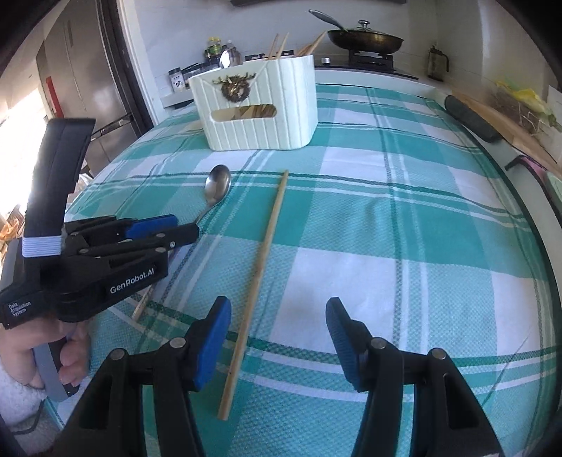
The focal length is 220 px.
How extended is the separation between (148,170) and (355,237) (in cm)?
34.5

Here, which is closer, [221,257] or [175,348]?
[175,348]

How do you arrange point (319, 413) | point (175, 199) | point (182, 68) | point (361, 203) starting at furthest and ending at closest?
point (182, 68) → point (175, 199) → point (361, 203) → point (319, 413)

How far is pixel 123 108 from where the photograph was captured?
66.8 centimetres

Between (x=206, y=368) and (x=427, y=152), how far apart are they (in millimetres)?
351

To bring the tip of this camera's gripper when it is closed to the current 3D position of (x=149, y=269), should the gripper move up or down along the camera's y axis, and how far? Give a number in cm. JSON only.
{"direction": "up", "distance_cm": 2.1}

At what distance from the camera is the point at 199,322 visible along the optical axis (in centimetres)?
8.9

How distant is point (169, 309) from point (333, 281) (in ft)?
0.409

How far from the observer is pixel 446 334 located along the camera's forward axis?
10.4 cm

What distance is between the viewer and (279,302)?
0.467ft

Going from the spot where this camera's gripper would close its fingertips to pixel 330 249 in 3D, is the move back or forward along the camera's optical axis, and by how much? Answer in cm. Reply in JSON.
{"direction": "forward", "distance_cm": 3.5}

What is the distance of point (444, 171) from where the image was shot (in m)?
0.208

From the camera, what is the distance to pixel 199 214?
0.212 meters

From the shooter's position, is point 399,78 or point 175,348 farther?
point 399,78

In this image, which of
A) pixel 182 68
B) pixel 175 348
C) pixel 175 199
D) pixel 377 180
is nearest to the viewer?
pixel 175 348

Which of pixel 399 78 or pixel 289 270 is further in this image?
pixel 399 78

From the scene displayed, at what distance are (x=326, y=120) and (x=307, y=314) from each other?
33.3 cm

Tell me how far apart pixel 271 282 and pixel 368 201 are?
0.121 m

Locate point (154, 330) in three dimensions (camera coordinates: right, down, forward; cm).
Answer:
(-9.4, 6.7, 13.6)

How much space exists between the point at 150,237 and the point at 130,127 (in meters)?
1.030

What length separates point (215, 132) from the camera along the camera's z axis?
0.274m

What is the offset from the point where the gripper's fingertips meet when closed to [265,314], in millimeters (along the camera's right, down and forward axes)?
(-9, 11, 9)

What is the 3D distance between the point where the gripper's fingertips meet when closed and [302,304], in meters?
0.019

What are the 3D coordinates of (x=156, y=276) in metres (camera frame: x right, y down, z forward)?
(-0.074, 0.020, 0.116)

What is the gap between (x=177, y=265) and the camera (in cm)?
17.2

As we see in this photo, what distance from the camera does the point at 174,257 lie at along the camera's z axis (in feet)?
0.583

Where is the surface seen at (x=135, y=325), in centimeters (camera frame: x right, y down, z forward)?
(-11.6, 6.7, 14.0)
